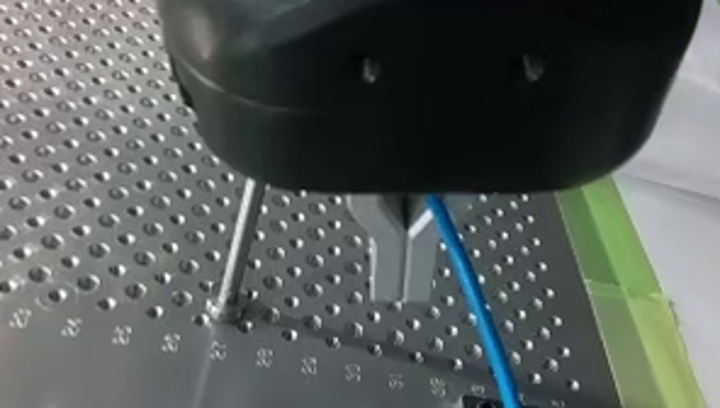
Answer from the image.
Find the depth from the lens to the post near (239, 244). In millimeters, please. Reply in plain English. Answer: The distance from the camera to the post near (239, 244) is 302 millimeters.
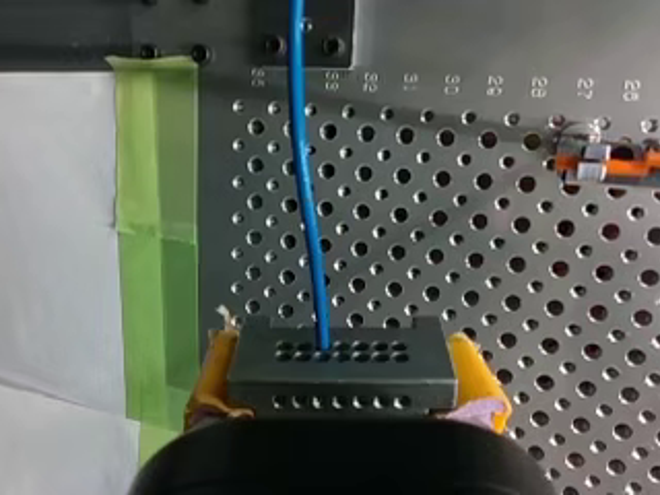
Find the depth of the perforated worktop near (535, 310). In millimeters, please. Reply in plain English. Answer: The distance from the camera to the perforated worktop near (535, 310) is 311 millimeters.
